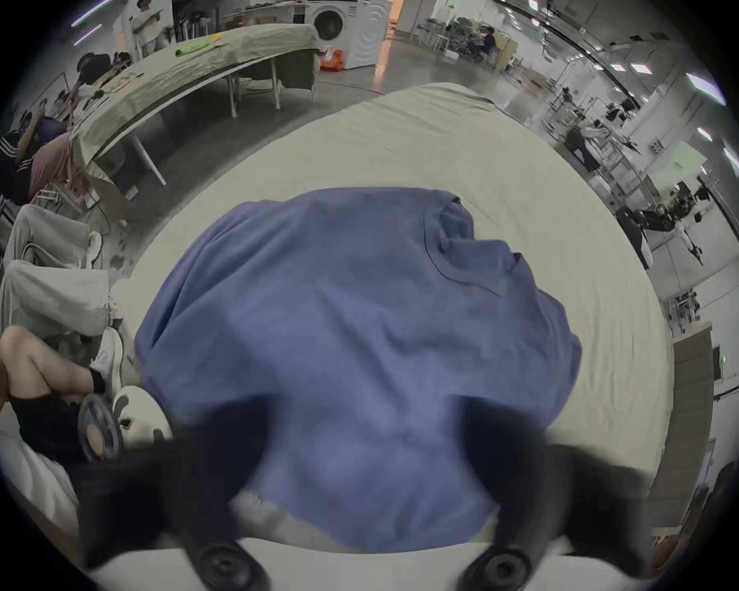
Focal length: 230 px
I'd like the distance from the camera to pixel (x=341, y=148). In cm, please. Approximately 29.7 cm.
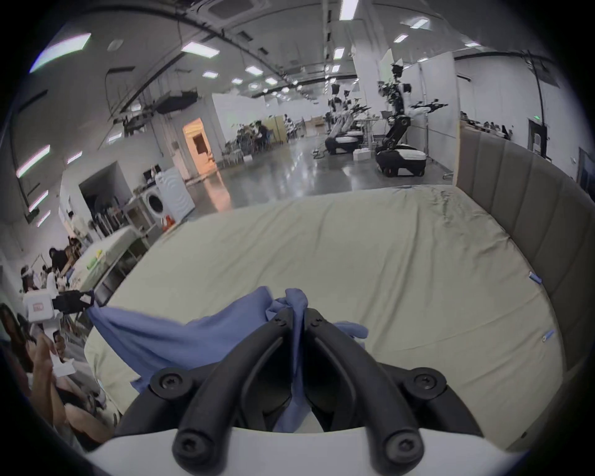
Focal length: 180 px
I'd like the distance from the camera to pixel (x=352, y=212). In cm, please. Approximately 72.1 cm.
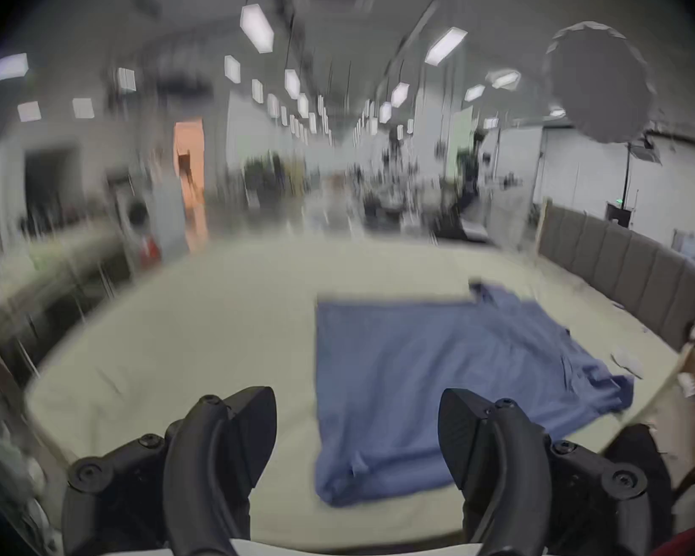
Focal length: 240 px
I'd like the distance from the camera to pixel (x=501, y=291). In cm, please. Approximately 66.2 cm.
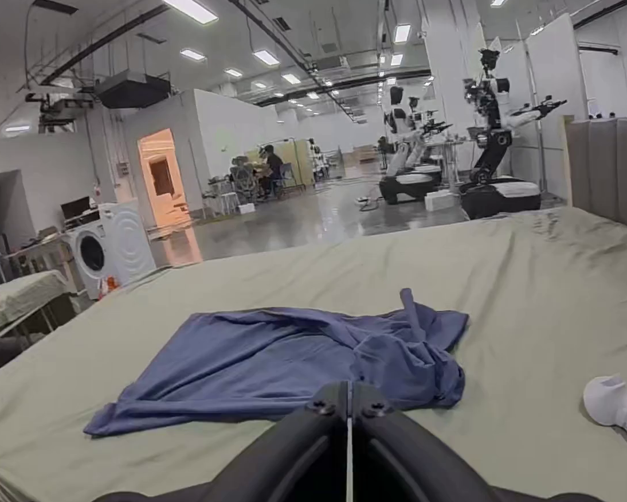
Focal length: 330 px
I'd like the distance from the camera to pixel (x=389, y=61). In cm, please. Approximately 730.5 cm.
